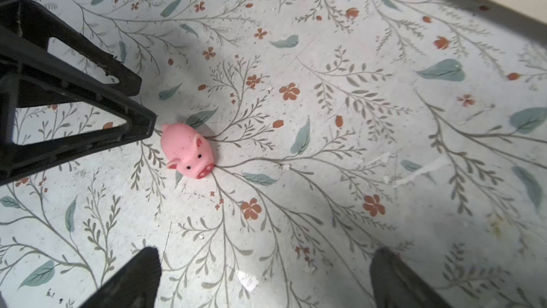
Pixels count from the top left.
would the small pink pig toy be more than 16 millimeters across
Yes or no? Yes
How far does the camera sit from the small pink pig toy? The distance from the camera to the small pink pig toy is 182 millimeters.
